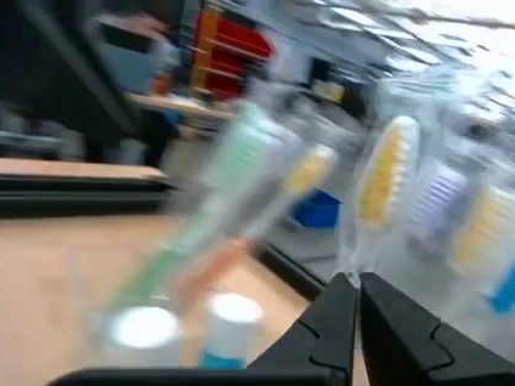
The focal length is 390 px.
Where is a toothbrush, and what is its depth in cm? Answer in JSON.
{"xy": [307, 175], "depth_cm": 20.3}
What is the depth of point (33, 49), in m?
0.15
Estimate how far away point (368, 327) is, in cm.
9.0
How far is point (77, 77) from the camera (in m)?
0.16
